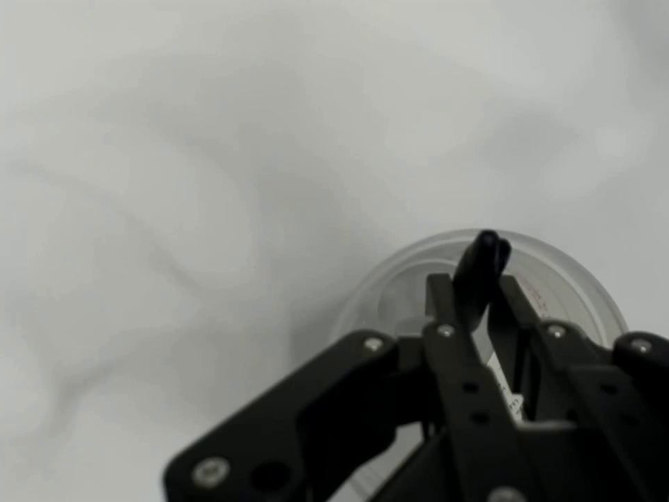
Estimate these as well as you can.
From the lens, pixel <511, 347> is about 13.7 centimetres away.
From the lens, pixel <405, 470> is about 8.6 centimetres away.
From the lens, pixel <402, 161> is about 25.5 centimetres away.
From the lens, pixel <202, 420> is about 26.4 centimetres away.
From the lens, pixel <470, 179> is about 25.4 centimetres away.
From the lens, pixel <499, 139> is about 25.3 centimetres away.
